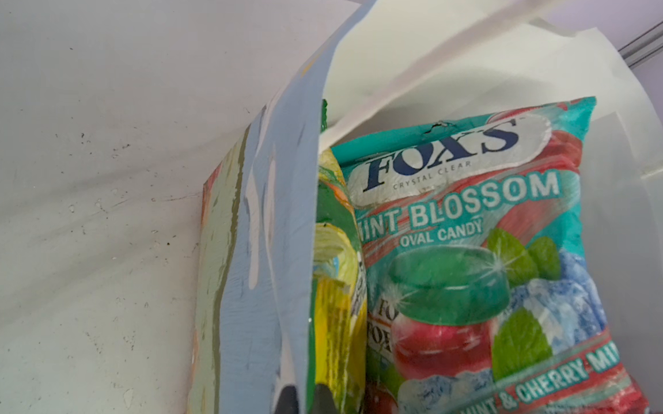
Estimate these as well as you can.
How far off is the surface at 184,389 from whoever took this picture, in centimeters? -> approximately 29.9 cm
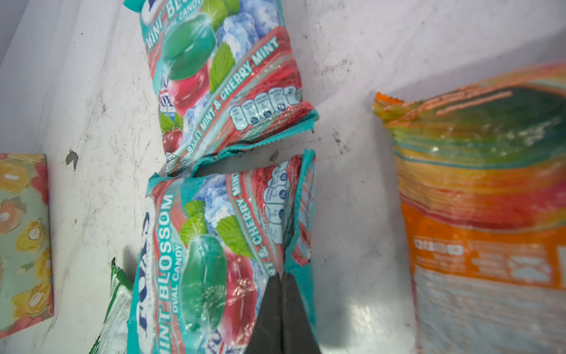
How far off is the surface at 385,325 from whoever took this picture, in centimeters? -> approximately 10.7 cm
